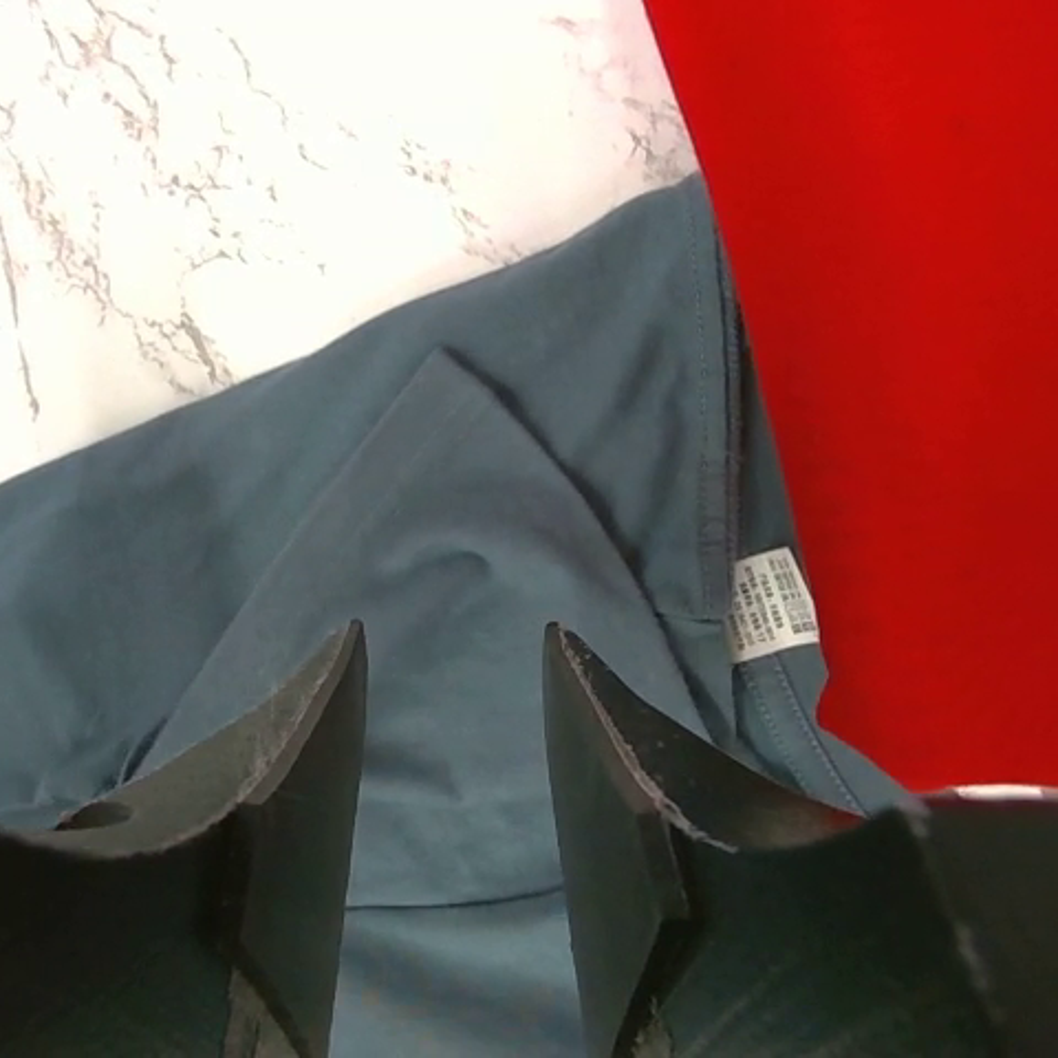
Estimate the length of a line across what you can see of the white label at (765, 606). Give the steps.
Real size ≈ 2.6 cm
Endpoints: (752, 555), (777, 649)
Apparent size = √((777 − 752)² + (649 − 555)²) = 97 px
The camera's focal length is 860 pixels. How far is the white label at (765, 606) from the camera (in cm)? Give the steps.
Distance from the camera = focal length × real size / apparent size = 860 × 2.6 / 97 = 23.1 cm
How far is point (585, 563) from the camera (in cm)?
23.4
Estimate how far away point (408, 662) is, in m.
0.252
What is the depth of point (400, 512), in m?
0.255
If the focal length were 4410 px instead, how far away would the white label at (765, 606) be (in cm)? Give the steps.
Distance from the camera = focal length × real size / apparent size = 4410 × 2.6 / 97 = 118.2 cm
